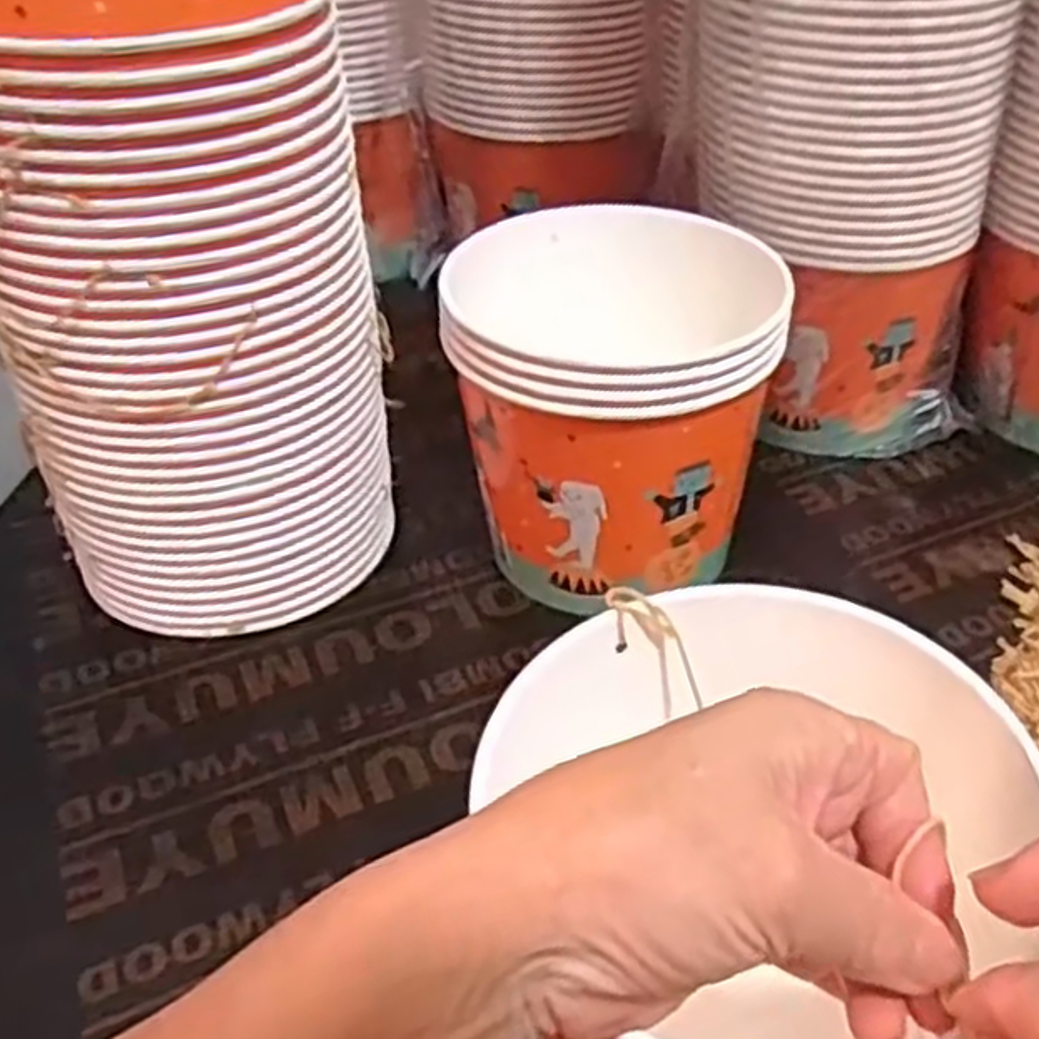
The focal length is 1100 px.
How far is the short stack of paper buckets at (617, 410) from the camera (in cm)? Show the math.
Endpoints: (594, 204), (594, 614)
True span: about 20.1 cm
Span in pixels = 614 - 204 = 410 px
Distance = focal length * true span / span in pixels = 1100 * 20.1 / 410 = 53.9 cm
